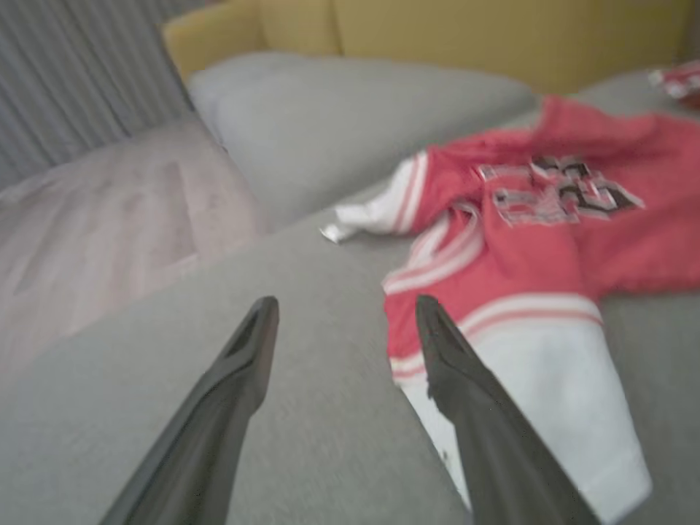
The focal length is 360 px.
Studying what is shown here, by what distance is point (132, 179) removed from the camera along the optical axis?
2.037 m

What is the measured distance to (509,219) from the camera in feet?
0.836

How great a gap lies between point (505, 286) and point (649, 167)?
228 millimetres

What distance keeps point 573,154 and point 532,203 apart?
86 millimetres

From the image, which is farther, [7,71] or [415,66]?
[7,71]

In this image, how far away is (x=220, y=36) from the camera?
233.2cm

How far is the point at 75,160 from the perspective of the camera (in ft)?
9.370

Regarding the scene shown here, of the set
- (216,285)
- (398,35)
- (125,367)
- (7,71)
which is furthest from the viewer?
(7,71)

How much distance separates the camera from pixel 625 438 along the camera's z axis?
152 mm

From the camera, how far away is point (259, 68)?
167.5 centimetres

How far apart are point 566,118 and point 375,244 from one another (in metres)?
0.200

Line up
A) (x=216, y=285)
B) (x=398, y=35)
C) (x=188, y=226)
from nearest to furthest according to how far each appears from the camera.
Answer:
(x=216, y=285) < (x=398, y=35) < (x=188, y=226)

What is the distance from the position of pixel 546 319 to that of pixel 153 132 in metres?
3.349

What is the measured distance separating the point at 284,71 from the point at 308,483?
146.8 centimetres

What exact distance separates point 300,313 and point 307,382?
6.8 centimetres

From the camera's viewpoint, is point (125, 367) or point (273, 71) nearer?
point (125, 367)

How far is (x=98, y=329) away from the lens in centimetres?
36.0

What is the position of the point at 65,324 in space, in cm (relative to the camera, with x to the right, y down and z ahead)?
(-87.7, 19.1, 105.2)

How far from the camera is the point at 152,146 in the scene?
8.299ft

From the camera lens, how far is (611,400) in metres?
0.160

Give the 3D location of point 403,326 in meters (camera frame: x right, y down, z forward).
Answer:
(0.037, 0.044, 0.245)

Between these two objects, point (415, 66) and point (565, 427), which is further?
point (415, 66)

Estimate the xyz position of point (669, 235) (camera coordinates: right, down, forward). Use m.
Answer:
(0.224, -0.019, 0.246)
